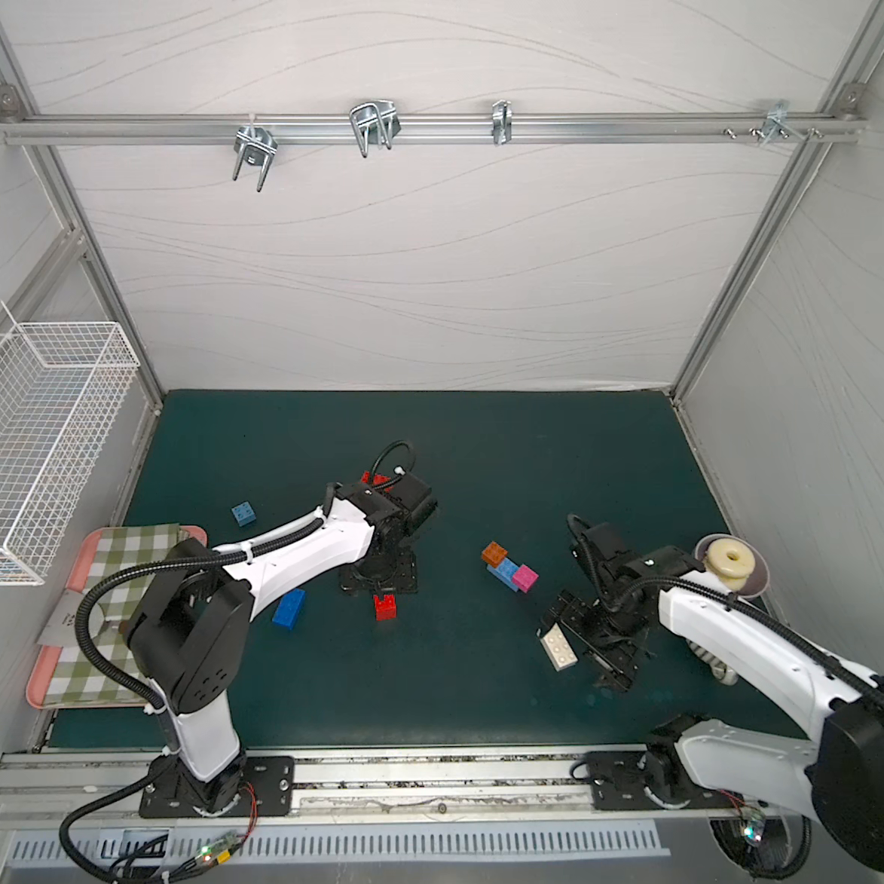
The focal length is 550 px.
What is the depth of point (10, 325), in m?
0.764
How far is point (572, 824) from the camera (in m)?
0.730
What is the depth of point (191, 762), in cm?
60.8
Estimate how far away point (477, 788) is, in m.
0.759
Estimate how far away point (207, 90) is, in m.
0.803
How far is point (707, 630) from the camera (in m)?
0.547
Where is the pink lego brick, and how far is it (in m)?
(524, 577), 0.920 m
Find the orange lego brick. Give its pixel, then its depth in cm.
(493, 554), 94.3 cm
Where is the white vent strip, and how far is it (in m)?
(27, 848), 0.707 m
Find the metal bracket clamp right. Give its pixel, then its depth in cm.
(776, 121), 78.5 cm
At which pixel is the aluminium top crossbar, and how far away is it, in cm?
(10, 127), 77.9 cm
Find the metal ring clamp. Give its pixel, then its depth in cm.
(502, 126), 79.8 cm
